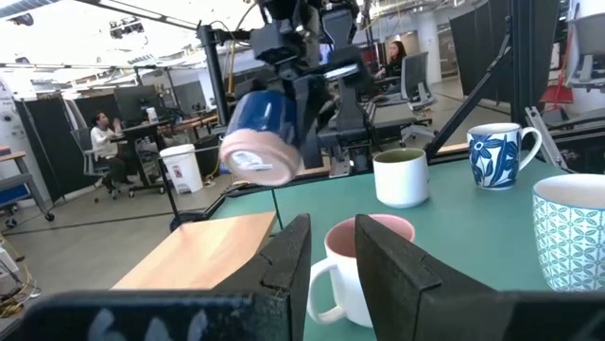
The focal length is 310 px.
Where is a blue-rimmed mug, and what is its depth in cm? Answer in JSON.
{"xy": [494, 138], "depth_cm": 51.2}
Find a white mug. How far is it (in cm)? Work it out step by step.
Location: (400, 164)
Edge pixels: (375, 179), (428, 177)
Span in the image = sqrt((428 - 375)^2 + (179 - 177)^2) = 53 px
Physical span: about 9.5 cm
Distance from the camera = focal length * physical span / span in the image = 310 * 9.5 / 53 = 55.6 cm
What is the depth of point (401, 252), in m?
0.076
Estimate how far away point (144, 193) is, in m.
4.551
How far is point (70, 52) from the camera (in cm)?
491.2
